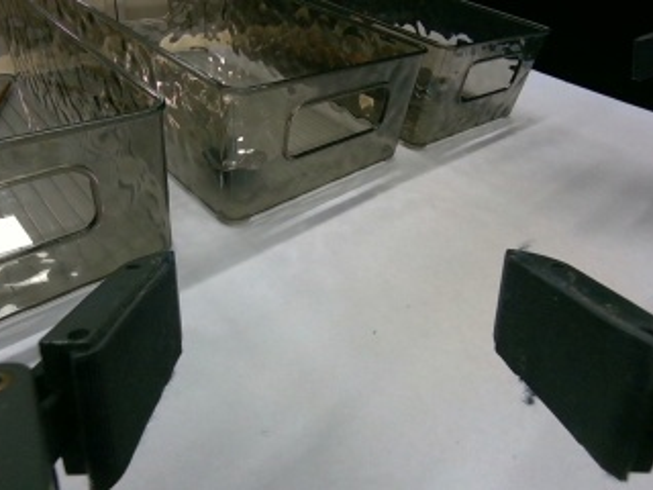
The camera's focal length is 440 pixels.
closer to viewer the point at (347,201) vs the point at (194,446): The point at (194,446).
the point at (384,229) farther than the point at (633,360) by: 191 millimeters.
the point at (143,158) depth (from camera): 175 millimeters.
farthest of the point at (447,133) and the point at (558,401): The point at (447,133).
